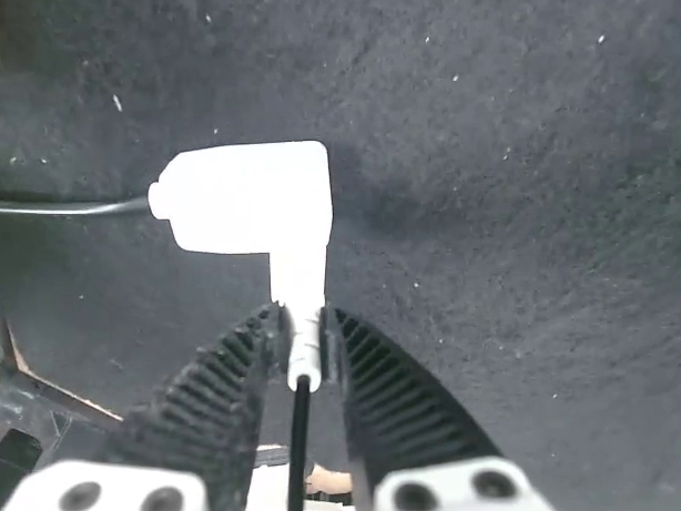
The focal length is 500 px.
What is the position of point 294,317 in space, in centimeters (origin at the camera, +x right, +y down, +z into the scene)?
(-1.3, 1.7, 13.8)

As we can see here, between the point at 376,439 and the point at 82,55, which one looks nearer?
the point at 376,439

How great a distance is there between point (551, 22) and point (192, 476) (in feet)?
0.437

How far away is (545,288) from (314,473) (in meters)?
0.154

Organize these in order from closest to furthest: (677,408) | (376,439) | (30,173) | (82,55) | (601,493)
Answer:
(376,439)
(82,55)
(30,173)
(677,408)
(601,493)

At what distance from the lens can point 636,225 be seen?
0.167 metres

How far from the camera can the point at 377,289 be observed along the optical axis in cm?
19.0

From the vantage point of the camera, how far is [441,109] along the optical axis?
147 mm

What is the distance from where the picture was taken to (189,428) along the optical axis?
89 millimetres

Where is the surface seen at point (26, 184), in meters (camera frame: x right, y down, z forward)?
(-0.107, -0.024, 0.170)

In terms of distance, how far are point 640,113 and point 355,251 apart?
0.313 ft

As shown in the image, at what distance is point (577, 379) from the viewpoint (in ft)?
0.705

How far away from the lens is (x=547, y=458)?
0.252 meters

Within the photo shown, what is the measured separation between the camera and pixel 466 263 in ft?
0.591

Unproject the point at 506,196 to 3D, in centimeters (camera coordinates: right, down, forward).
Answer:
(5.3, -1.9, 16.3)

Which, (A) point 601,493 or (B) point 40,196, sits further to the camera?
(A) point 601,493

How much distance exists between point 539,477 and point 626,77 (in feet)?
0.675

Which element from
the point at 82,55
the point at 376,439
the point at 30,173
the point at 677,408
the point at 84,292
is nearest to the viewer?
the point at 376,439

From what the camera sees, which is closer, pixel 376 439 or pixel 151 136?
pixel 376 439

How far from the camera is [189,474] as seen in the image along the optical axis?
3.07 inches

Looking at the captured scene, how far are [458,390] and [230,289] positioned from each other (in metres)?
0.109

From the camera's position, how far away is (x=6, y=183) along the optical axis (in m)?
0.170

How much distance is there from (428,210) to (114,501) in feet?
0.408
